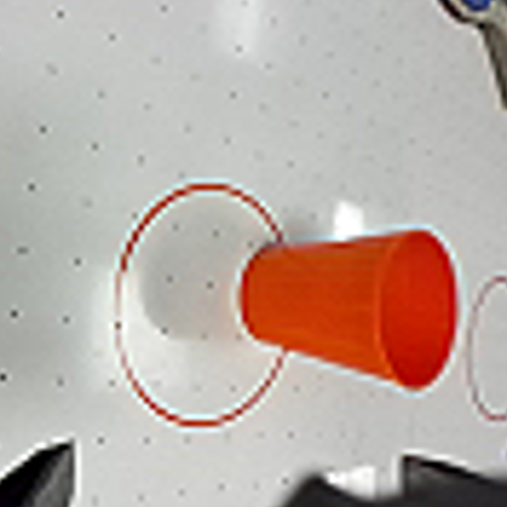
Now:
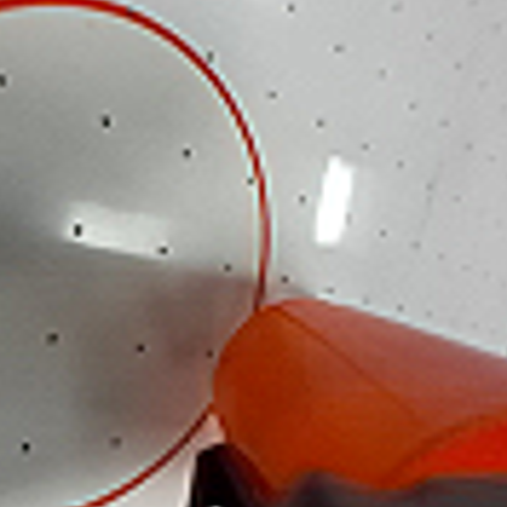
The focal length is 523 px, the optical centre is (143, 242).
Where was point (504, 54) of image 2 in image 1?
[423, 155]
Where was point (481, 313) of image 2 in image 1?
hidden
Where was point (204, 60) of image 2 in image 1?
[254, 199]
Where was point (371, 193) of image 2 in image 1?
hidden
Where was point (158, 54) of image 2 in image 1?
[234, 201]
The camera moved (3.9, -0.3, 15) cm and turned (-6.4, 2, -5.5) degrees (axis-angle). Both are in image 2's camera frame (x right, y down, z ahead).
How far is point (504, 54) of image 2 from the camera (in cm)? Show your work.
Match in image 1: (423, 155)
Lens distortion: small
Without the rotation = (423, 155) rotated by (6.4, -2, 5.5) degrees = (416, 123)
Disparity in x = 416 - 504 = -88 px
Pixels from centre = 416 - 143 = 273 px
Depth = (focal length × move right - pixels from centre × move ahead) / disparity = (523 × 3.9 - 273 × 15) / (-88) = (2039.7 - 4095) / (-88) = -2055.3 / (-88) = 23.4 cm
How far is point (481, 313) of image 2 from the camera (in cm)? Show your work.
Match in image 1: hidden, so can't triangulate
Estimated depth ≈ 26.0 cm
